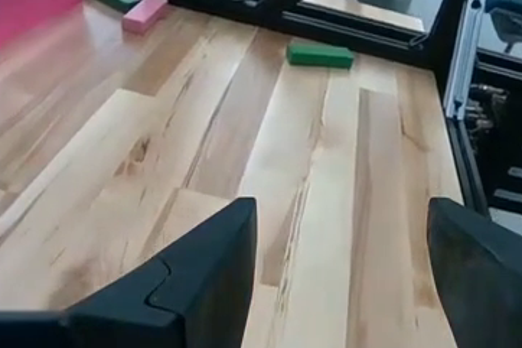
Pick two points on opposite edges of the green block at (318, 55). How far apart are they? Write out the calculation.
Actual size: about 7.5 cm
Edge pixels: (287, 53), (352, 58)
Size in pixels = sqrt((352 - 287)^2 + (58 - 53)^2) = 65 px
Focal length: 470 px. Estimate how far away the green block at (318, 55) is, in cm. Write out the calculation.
Distance = focal length * actual size / size in pixels = 470 * 7.5 / 65 = 54.2 cm
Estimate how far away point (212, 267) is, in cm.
7.1
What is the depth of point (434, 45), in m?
0.572
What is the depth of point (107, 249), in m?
0.284
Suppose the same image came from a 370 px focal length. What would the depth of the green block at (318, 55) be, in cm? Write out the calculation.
Distance = focal length * actual size / size in pixels = 370 * 7.5 / 65 = 42.7 cm
